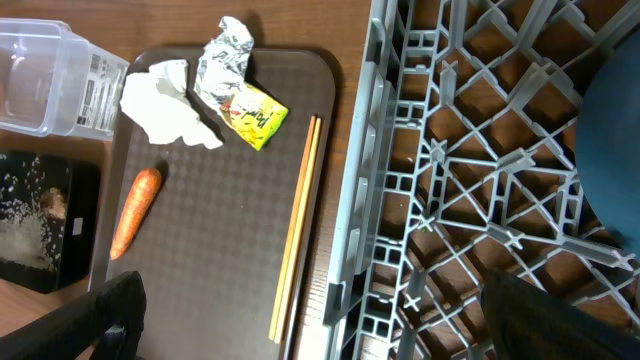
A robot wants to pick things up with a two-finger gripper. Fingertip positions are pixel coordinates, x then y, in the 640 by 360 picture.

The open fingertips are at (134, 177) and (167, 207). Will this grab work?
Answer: Yes

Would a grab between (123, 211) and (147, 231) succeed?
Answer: Yes

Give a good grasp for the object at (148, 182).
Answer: [[124, 199], [155, 224]]

